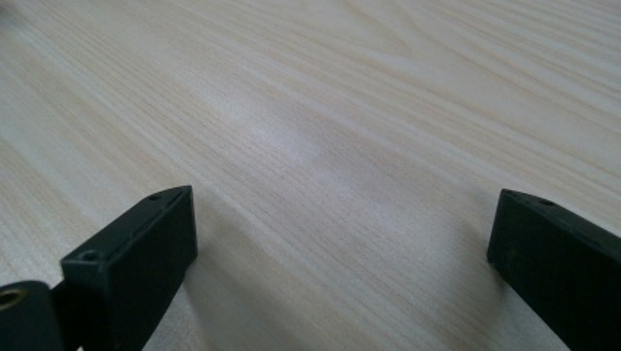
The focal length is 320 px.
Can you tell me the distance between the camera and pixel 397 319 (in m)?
0.09

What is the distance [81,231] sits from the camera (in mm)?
102

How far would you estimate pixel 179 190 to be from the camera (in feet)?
0.25

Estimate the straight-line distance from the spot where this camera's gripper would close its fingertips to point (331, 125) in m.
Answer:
0.03

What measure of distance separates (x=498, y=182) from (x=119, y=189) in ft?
0.43

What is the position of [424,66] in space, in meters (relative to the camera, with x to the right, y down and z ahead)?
(0.049, -0.047, 0.136)

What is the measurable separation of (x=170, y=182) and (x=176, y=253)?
0.04 meters

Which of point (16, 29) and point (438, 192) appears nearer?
point (438, 192)

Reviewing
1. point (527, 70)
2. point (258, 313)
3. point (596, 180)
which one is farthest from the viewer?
point (527, 70)

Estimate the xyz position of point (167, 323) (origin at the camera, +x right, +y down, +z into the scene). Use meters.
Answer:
(-0.040, 0.042, 0.090)

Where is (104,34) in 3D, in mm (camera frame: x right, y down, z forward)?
(-94, -65, 145)

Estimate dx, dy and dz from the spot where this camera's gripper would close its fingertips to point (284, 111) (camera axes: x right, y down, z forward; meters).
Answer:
(-0.019, -0.031, 0.012)

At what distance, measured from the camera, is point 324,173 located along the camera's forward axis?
11.2 cm

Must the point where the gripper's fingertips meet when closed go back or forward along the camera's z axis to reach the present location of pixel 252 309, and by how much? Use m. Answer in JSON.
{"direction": "back", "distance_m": 0.020}

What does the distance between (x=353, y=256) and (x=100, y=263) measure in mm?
69

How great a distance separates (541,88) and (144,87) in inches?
6.44

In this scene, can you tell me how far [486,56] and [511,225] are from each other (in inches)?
3.72

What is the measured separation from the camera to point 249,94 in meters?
0.13

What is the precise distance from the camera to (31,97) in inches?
5.04

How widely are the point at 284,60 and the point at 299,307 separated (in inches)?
3.90

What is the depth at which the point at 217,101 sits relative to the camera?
127 mm

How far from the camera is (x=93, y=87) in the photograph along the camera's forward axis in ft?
0.43

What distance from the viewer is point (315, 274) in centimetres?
9.6

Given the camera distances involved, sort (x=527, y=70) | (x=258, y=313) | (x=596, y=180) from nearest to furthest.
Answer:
(x=258, y=313) < (x=596, y=180) < (x=527, y=70)

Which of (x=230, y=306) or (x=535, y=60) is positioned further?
(x=535, y=60)

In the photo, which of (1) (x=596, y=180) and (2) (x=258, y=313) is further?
(1) (x=596, y=180)

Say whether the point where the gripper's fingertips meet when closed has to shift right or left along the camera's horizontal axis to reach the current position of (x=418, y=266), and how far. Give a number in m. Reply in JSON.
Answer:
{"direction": "right", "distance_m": 0.024}
